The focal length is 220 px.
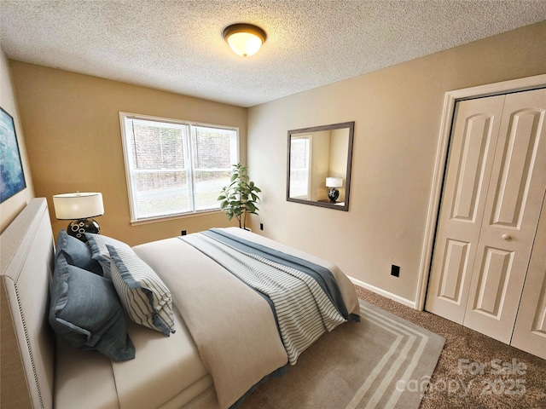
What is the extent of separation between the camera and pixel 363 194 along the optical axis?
257cm

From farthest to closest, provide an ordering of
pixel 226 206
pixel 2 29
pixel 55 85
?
pixel 226 206 > pixel 55 85 > pixel 2 29

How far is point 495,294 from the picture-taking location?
1852 millimetres

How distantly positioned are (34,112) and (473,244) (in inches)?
173

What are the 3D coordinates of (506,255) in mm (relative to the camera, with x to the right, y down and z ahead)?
(1881, 409, 1780)

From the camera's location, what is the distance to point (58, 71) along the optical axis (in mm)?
2328

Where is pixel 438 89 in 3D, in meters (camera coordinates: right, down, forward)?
(1.48, -1.03, 1.97)

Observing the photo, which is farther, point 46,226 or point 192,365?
point 46,226

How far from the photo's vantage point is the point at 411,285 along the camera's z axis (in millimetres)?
2309

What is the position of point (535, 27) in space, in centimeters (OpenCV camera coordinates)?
(184, -124, 155)

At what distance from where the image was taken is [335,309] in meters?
1.77

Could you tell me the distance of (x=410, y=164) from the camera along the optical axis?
2.20 m

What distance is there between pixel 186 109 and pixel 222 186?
132 centimetres

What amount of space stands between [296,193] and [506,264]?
7.53 feet

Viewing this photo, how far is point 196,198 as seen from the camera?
3.60m

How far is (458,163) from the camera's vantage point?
6.39 ft

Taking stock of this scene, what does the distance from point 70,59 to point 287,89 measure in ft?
7.56

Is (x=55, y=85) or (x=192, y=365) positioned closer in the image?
(x=192, y=365)

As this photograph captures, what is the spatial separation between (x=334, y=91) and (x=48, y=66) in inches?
122

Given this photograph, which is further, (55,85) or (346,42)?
(55,85)

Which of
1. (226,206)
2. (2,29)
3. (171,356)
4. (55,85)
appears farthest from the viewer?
(226,206)

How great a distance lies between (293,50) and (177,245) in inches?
84.9

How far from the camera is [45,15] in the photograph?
1.49 meters
